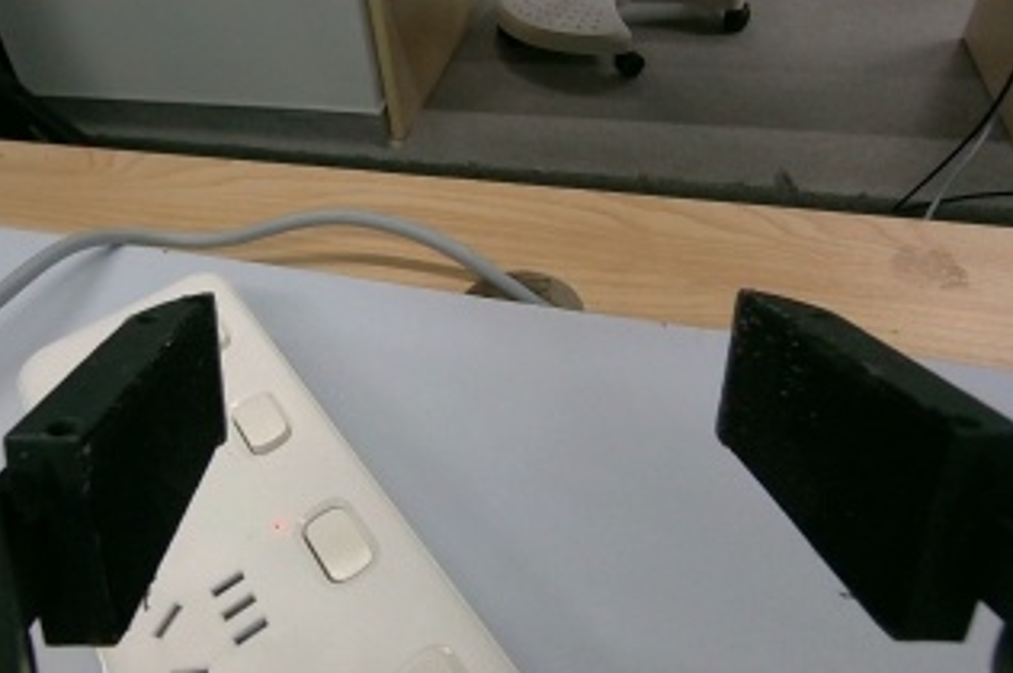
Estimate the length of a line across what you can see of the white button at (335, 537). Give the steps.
Actual span ≈ 1.6 cm
Edge pixels: (321, 513), (356, 571)
Span in pixels = √((356 - 321)² + (571 - 513)²) = 68 px
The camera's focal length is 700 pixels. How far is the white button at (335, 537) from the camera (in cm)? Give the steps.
Distance from the camera = focal length · actual span / span in pixels = 700 · 1.6 / 68 = 16.5 cm
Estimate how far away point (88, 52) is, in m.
1.539
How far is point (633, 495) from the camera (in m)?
0.191
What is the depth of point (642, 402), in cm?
21.2
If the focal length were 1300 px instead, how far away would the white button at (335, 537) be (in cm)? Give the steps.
Distance from the camera = focal length · actual span / span in pixels = 1300 · 1.6 / 68 = 30.6 cm
